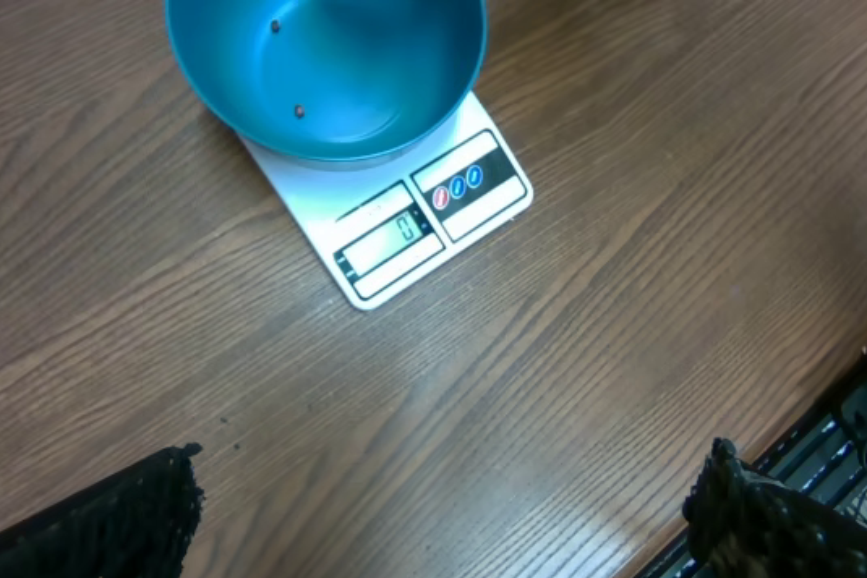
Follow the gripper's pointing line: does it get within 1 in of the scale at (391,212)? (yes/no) No.
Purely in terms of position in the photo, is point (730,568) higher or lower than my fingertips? Point (730,568) is lower in the photo.
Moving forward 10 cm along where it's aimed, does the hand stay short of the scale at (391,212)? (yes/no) Yes.
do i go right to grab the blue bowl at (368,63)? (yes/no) No.
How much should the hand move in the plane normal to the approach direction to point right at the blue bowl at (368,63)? It's 5.9 cm left and 5.5 cm up.
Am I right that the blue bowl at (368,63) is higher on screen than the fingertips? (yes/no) Yes.
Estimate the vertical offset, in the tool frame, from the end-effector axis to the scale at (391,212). Move 3.6 cm down.
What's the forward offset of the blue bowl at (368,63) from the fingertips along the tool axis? About 31.3 cm, forward only.
